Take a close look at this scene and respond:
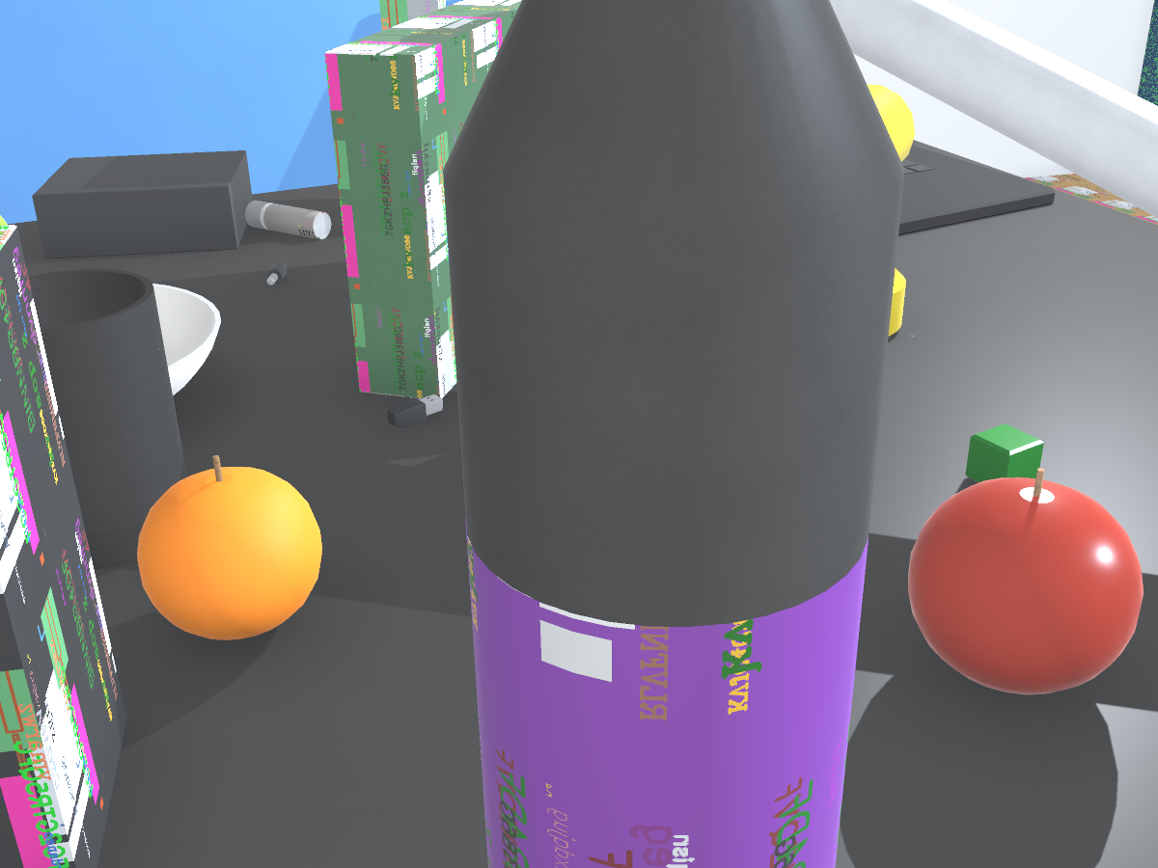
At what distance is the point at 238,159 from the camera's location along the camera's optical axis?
993 mm

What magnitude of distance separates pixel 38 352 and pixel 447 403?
12.79 inches

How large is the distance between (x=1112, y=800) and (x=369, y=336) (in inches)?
17.30

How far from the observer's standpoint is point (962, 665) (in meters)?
0.45

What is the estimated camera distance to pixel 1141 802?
411mm

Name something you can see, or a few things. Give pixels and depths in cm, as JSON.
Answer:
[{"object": "cube", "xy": [1003, 454], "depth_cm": 58.6}]

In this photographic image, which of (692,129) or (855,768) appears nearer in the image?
(692,129)

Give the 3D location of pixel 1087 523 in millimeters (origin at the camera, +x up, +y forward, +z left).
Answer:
(-31, 433, -175)

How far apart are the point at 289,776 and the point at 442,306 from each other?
31.7 centimetres

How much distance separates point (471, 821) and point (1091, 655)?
0.709ft

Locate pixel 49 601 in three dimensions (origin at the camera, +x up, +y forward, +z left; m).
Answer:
(-0.049, 0.369, 0.155)

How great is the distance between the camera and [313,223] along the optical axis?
95.2 centimetres

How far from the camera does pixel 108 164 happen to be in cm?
98.6

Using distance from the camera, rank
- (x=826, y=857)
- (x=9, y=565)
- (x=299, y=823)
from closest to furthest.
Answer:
(x=826, y=857)
(x=9, y=565)
(x=299, y=823)

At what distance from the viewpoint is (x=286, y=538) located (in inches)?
18.77

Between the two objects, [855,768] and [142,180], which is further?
[142,180]

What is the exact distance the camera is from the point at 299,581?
48.3 centimetres

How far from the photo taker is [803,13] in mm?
213
